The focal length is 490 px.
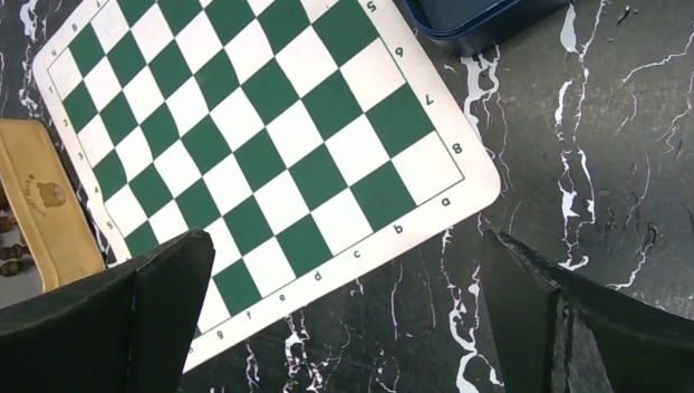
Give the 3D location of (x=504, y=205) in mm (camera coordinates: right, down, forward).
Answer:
(98, 6, 296)

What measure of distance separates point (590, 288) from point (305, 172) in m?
0.274

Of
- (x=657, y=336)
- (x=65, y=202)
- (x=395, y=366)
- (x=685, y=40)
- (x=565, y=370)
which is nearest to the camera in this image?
(x=657, y=336)

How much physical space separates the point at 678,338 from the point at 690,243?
0.780 feet

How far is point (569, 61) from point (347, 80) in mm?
142

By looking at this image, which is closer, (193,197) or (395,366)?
(395,366)

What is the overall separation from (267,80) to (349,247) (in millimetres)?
138

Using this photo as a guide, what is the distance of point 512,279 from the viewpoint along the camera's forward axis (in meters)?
0.116

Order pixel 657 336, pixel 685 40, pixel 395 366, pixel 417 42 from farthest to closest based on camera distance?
1. pixel 395 366
2. pixel 417 42
3. pixel 685 40
4. pixel 657 336

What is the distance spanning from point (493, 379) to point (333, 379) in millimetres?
119

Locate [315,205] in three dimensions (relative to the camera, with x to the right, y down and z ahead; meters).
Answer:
(-0.023, 0.007, 0.354)

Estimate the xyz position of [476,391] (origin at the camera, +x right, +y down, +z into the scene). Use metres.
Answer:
(0.085, 0.127, 0.315)

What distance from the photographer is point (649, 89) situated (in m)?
0.256

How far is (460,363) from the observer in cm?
31.8

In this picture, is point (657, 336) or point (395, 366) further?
point (395, 366)

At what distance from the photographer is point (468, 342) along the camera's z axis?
31.5 centimetres

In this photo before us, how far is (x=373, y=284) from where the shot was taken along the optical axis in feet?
1.118

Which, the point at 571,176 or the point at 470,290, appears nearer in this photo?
the point at 571,176

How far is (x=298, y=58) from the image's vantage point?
1.143 feet

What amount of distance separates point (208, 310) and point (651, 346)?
38.8 cm

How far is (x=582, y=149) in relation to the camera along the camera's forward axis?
0.273 meters

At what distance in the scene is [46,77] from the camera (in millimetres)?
474

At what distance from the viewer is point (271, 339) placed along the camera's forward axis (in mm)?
385
